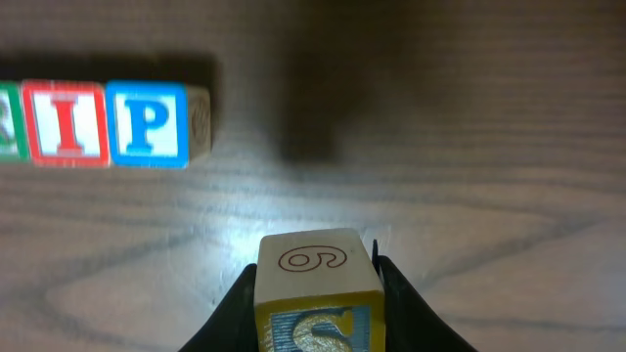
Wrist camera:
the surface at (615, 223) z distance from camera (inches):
6.4
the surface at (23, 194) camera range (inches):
6.0
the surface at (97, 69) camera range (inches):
5.6
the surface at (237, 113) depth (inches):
5.8
